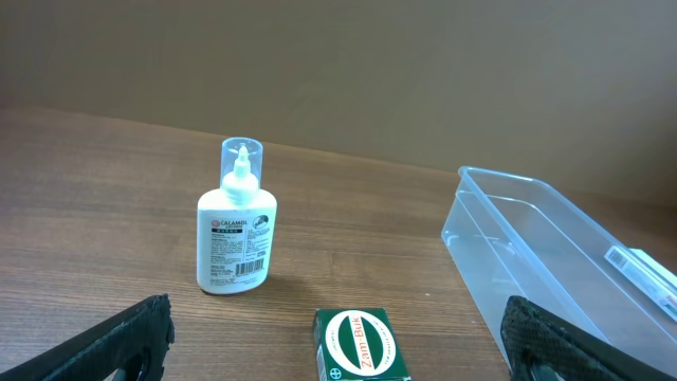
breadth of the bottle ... 6.0 centimetres
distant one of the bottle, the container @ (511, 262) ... the container
